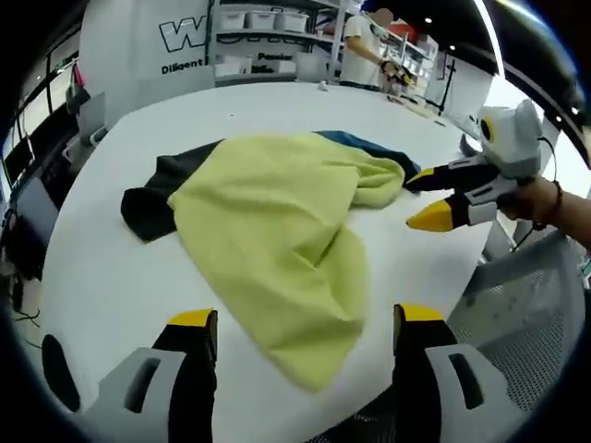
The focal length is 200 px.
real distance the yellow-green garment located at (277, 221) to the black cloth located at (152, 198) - 0.159 m
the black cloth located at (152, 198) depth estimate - 0.188 m
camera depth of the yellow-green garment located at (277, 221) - 0.195 m
